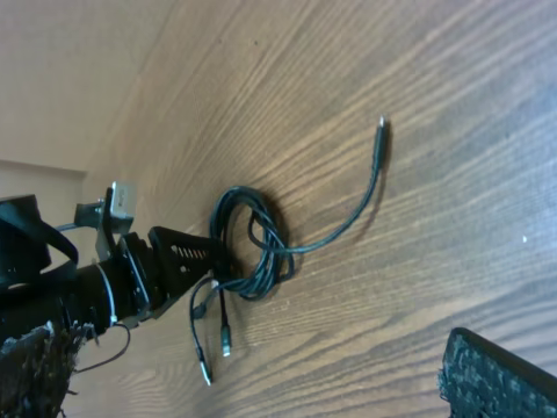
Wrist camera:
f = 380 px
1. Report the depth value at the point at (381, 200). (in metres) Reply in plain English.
0.269 m, roughly.
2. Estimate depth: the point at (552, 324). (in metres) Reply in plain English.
About 0.187 m from the camera.
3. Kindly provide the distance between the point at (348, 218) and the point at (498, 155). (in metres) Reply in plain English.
Estimated: 0.109 m.
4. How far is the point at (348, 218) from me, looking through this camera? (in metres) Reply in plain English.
Around 0.288 m.
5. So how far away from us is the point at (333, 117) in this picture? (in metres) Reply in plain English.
I'd estimate 0.310 m.
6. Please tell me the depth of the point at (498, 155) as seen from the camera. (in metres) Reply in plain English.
Somewhere near 0.211 m.
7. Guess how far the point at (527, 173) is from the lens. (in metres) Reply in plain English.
Roughly 0.200 m from the viewpoint.
